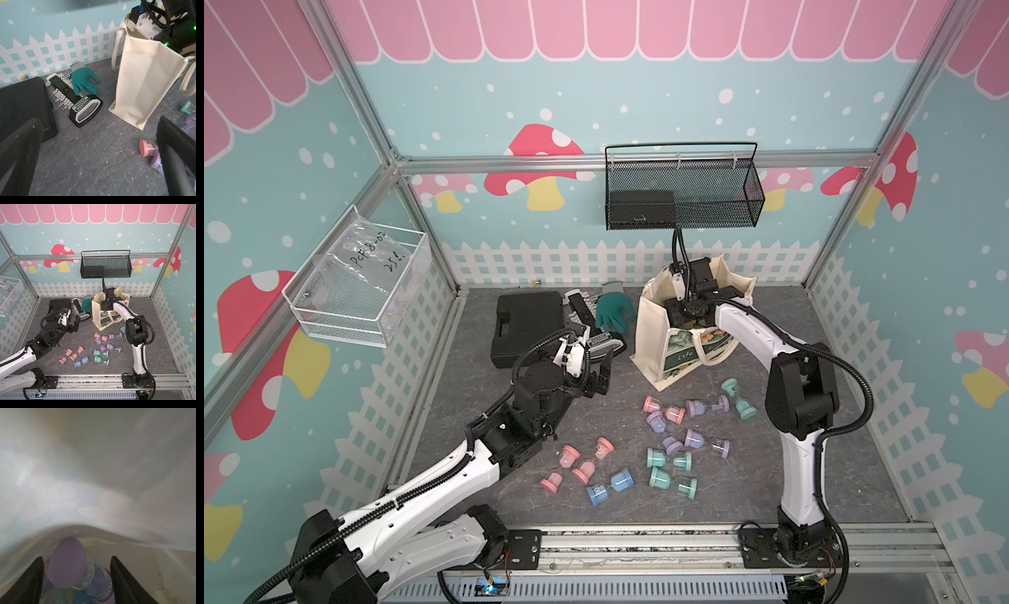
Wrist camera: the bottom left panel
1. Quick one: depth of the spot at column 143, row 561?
22.2 centimeters
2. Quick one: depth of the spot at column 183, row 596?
19.2 centimeters
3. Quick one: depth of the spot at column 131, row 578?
7.9 centimeters
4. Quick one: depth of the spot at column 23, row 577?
6.6 centimeters
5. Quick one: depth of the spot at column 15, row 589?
5.7 centimeters
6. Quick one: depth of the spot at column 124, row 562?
21.4 centimeters
